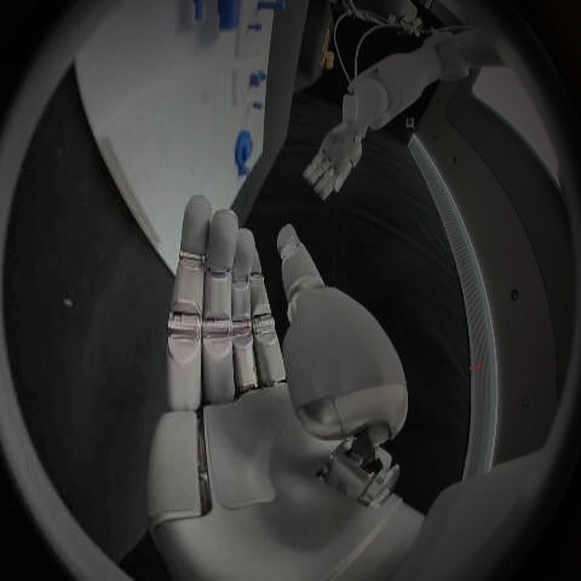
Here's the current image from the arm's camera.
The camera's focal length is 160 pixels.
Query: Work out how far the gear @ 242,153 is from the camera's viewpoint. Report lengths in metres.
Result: 0.256 m
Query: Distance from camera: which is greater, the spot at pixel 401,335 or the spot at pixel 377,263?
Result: the spot at pixel 377,263
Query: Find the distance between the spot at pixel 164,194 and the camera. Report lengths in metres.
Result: 0.125 m
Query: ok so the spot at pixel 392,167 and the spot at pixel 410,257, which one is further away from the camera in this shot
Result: the spot at pixel 392,167
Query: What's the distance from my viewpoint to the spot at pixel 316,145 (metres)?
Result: 1.296 m
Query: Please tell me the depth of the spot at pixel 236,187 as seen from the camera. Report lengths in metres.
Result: 0.309 m
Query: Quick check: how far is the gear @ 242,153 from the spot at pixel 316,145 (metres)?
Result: 1.414 m
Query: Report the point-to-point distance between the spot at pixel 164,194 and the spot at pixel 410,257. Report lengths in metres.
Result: 1.273 m
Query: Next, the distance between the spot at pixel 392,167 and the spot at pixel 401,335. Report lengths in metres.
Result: 1.551 m
